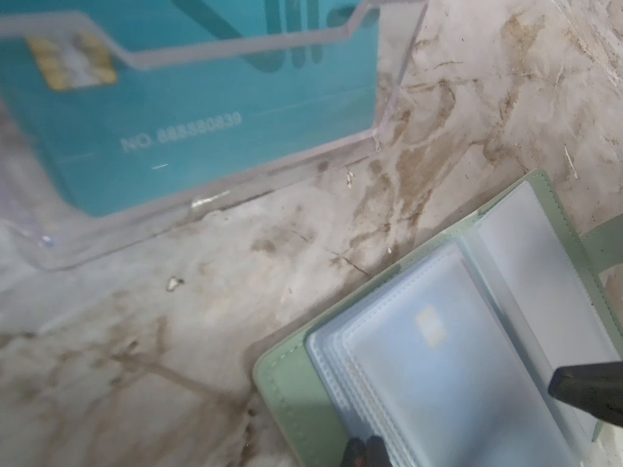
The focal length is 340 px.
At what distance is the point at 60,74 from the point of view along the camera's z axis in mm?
72

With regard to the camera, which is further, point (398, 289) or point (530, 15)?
point (530, 15)

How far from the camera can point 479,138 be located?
0.154 metres

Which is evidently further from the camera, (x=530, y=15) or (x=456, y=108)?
(x=530, y=15)

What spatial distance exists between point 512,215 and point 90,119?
142mm

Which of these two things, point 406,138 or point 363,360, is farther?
point 406,138

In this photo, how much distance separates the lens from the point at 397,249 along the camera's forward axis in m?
0.121

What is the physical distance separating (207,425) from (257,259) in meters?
0.042

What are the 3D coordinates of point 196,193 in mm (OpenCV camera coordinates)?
(-29, -9, 96)

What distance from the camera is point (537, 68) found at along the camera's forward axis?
0.187 metres

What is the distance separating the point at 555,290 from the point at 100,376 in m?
0.163

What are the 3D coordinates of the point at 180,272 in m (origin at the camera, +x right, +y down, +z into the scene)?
(-0.034, 0.010, 0.096)

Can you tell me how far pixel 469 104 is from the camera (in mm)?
157

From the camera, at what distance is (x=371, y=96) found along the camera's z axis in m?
0.112

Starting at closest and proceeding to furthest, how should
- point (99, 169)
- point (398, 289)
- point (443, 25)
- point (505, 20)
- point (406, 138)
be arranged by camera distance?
point (99, 169) → point (398, 289) → point (406, 138) → point (443, 25) → point (505, 20)

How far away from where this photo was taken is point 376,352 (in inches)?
3.79

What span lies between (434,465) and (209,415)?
65mm

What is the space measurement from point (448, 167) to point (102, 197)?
120 millimetres

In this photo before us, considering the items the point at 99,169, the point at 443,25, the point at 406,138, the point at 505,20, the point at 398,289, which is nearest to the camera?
the point at 99,169

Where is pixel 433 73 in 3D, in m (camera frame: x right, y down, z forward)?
(0.055, -0.067, 0.154)

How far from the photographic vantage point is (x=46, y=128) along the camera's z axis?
74 millimetres

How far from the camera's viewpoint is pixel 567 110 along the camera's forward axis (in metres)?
0.189
